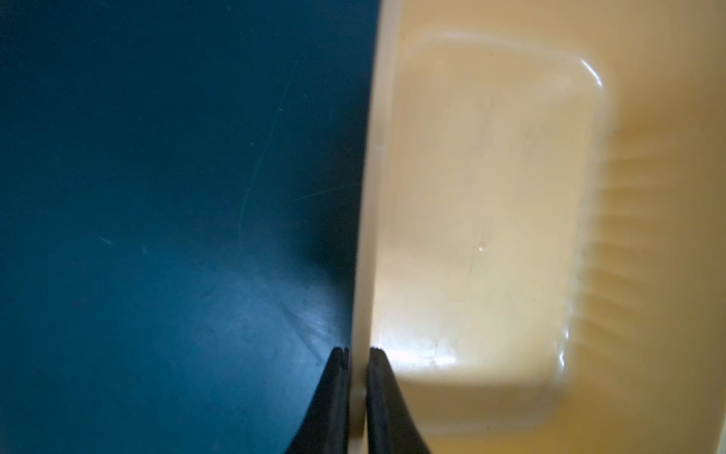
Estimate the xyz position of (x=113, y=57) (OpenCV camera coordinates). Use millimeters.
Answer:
(-114, -71, 117)

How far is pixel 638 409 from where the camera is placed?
0.14 meters

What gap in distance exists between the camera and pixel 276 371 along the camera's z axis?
0.14 metres

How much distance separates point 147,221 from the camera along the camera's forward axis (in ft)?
0.41

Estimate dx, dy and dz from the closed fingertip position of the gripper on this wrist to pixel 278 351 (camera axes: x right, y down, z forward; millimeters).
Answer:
(-46, 18, 48)

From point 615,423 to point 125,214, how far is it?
28.9 cm

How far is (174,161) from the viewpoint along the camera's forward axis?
0.412 ft

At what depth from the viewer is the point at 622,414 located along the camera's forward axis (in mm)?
145

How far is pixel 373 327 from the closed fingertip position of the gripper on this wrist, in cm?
5.2

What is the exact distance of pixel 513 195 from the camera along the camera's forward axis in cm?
15.1

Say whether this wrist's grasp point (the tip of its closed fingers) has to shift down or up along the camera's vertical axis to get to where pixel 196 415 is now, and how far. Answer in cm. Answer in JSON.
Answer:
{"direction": "down", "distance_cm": 5.0}

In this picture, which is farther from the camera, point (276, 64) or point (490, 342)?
point (490, 342)

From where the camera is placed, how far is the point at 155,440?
0.454 feet

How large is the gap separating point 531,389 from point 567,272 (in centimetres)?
7.5

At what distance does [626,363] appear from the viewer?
14.9 centimetres

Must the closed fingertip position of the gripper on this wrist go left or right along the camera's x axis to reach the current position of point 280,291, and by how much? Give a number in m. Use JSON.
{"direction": "left", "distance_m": 0.044}

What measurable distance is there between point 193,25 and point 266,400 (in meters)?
0.19

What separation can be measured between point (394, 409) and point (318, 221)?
0.09 m

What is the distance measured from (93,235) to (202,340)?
71 mm

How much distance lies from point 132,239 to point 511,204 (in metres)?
0.21

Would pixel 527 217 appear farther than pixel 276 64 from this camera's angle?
Yes

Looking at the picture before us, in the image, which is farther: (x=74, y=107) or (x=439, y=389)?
(x=439, y=389)

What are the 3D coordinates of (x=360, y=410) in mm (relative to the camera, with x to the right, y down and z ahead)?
(0, 50, 72)

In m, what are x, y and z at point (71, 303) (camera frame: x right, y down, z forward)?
(-0.143, 0.038, 0.125)

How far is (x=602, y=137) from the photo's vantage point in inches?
6.24
